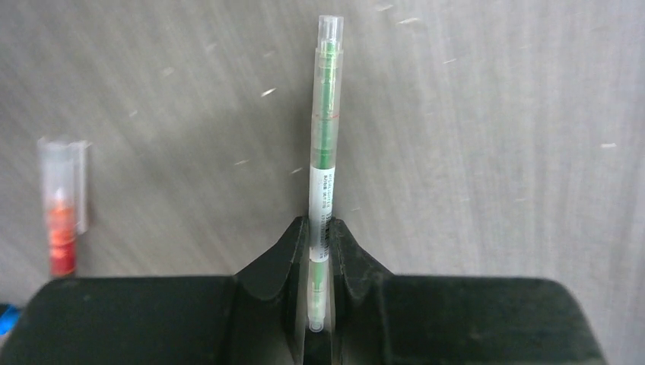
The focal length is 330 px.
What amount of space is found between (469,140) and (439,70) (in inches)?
1.29

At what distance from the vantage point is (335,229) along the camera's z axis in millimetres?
125

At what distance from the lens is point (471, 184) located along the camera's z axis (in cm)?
14.5

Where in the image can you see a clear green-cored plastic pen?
(325, 114)

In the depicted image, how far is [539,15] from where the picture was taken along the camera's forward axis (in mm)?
111

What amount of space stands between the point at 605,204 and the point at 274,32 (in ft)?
0.542

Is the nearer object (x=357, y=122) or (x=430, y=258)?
(x=357, y=122)

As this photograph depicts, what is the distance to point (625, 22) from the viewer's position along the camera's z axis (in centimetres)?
11.2

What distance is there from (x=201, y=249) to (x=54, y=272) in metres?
0.066

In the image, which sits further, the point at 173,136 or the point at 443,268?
the point at 443,268

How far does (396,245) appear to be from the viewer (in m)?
0.163

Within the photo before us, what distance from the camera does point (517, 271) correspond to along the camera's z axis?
173 millimetres

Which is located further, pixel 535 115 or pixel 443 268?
pixel 443 268

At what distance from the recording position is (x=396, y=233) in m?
0.159

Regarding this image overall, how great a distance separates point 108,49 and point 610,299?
274 mm

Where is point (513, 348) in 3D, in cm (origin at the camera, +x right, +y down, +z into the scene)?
(1.7, 1.5, 3.0)

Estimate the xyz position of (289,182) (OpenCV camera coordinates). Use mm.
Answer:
(-14, 0, 144)

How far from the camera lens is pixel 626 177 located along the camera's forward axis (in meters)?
0.144
